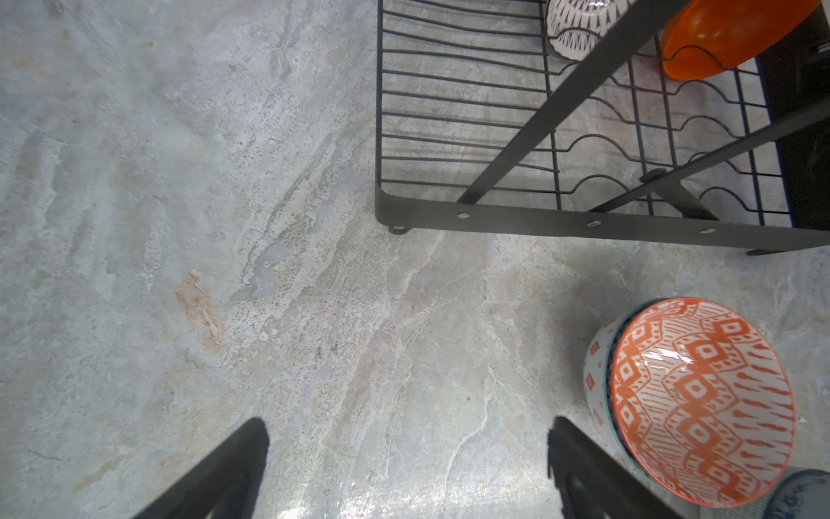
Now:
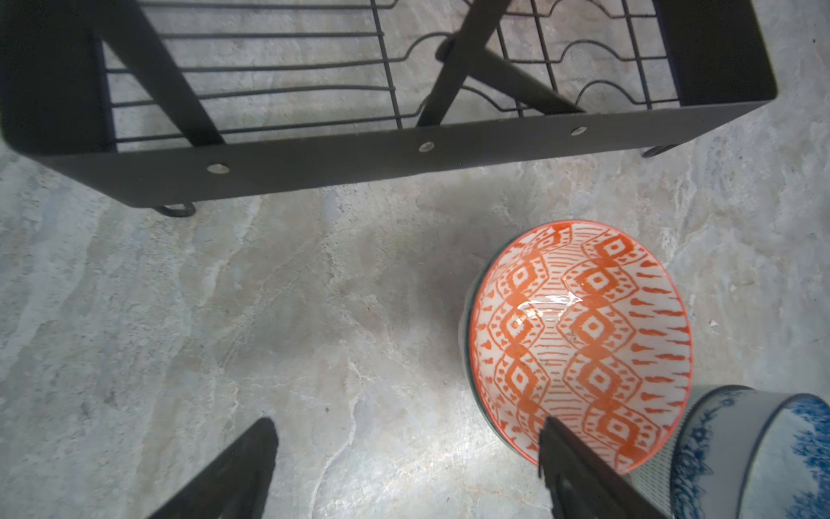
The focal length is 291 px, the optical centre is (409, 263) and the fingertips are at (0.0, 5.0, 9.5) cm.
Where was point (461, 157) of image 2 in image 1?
[612, 234]
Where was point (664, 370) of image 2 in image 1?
[765, 437]
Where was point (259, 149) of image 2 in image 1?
[497, 210]
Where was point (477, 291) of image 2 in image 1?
[619, 336]
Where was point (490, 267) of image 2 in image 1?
[629, 321]
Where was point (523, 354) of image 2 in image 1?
[630, 396]
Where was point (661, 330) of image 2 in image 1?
[765, 403]
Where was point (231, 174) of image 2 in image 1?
[467, 219]
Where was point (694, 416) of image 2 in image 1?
[786, 486]
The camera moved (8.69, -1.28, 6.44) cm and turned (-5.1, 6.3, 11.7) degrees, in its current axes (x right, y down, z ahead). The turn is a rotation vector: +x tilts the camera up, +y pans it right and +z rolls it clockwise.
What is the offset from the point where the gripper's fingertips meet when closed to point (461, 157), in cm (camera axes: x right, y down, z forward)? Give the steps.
Match in image 1: (612, 234)
Lens distortion: small
Without the rotation = (612, 234) rotated by (5.1, -6.3, -11.7) degrees = (559, 175)
Parallax in x = 559 - 461 = 98 px
Pixels from centre = 559 - 409 = 150 px
Depth = (focal length * move right - pixels from centre * move ahead) / parallax = (291 * 8.69 - 150 * 6.44) / 98 = (2528.79 - 966) / 98 = 1562.79 / 98 = 15.9 cm
Right of the camera: about 2.8 cm
Down from the camera: about -5.4 cm
From the fingertips = (right, down, depth) - fingertips = (2.8, -5.4, 15.9) - (0.0, 5.0, 9.5) = (2.8, -10.4, 6.4) cm
Between the fingers? no
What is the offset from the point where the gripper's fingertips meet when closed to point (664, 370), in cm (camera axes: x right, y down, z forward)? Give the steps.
Match in image 1: (765, 437)
Lens distortion: small, but non-square pixels can throw off triangulation
Estimated depth: about 15.2 cm
Right of the camera: about 13.4 cm
Down from the camera: about 5.2 cm
From the fingertips = (right, down, depth) - fingertips = (13.4, 5.2, 15.2) - (0.0, 5.0, 9.5) = (13.4, 0.2, 5.7) cm
Between the fingers? no
